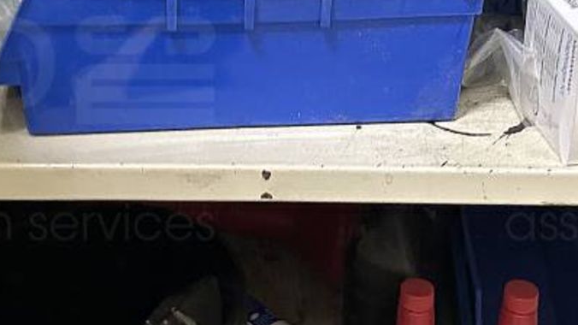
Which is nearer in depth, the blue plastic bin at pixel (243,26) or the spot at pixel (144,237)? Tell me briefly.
The blue plastic bin at pixel (243,26).
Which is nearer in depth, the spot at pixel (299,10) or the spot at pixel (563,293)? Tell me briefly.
The spot at pixel (299,10).
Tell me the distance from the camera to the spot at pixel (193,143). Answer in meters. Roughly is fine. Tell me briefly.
It's about 0.96 m away.
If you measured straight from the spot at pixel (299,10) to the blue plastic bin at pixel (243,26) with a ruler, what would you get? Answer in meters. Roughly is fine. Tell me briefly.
About 0.03 m apart.
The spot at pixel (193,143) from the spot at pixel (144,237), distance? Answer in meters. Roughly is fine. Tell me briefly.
Best guess: 0.25 m.
